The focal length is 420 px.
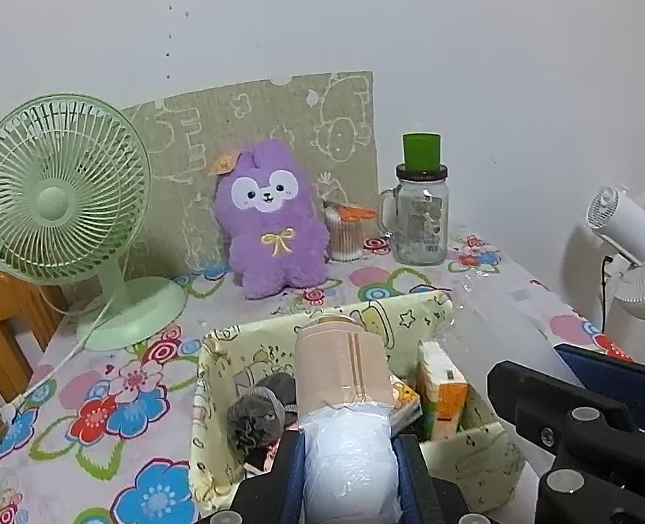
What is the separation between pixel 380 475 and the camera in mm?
93

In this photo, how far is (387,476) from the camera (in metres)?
0.094

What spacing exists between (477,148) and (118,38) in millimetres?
611

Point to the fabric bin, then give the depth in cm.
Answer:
[212, 437], 22.6 cm

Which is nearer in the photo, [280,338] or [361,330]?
[361,330]

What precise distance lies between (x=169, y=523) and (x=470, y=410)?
0.244m

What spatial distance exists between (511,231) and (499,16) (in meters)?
0.423

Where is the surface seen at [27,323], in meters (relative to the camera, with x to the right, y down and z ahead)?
(-0.528, 0.082, 0.597)

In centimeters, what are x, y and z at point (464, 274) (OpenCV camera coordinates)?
(19.8, 1.4, 55.6)

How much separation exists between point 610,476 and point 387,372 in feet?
0.247

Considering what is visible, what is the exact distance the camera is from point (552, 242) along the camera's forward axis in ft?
2.623

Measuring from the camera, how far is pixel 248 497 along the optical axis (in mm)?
80

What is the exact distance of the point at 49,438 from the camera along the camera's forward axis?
13.35 inches

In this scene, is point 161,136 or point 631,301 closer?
point 161,136

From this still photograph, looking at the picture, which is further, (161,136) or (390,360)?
(161,136)

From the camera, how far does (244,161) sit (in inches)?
22.70

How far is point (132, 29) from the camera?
0.494 meters

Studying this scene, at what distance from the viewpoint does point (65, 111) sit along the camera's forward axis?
34.3cm
